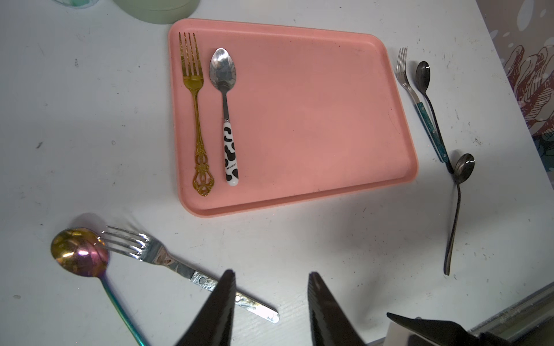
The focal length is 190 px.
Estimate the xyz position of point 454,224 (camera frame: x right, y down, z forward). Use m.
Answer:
(0.317, 0.091, 0.340)

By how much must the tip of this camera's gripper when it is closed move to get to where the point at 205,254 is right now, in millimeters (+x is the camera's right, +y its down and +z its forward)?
(-83, 47, 142)

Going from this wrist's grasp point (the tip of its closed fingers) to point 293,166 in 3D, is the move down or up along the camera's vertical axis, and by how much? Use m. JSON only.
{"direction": "up", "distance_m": 0.055}

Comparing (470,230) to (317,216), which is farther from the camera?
(470,230)

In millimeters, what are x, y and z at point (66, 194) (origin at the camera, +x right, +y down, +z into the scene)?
(-231, 26, 215)

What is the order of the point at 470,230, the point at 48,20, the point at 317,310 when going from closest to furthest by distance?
the point at 317,310, the point at 48,20, the point at 470,230

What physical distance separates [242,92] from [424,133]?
0.35 meters

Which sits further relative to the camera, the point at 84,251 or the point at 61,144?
the point at 61,144

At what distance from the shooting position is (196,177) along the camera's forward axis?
0.816ft

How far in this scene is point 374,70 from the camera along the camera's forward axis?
36.8 centimetres

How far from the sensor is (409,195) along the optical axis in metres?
0.33

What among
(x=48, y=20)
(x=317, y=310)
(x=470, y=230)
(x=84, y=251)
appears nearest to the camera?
(x=317, y=310)

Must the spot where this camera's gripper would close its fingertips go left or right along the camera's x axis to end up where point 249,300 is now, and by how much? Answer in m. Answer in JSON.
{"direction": "left", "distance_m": 0.030}

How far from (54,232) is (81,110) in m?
0.13

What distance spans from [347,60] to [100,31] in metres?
0.38

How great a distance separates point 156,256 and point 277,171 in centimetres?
17.5

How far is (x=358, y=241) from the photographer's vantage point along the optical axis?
291mm

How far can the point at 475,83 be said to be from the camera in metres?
0.44

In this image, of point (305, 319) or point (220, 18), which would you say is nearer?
point (305, 319)

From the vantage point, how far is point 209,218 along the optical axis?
0.25 metres

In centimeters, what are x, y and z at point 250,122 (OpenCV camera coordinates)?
(-3.4, -6.4, 28.4)

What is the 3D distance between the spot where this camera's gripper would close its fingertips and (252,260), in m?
0.17

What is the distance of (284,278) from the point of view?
254 mm

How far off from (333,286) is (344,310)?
3.3 centimetres

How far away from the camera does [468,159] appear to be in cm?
35.6

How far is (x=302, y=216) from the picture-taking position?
277 millimetres

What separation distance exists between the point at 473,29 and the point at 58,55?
2.715 feet
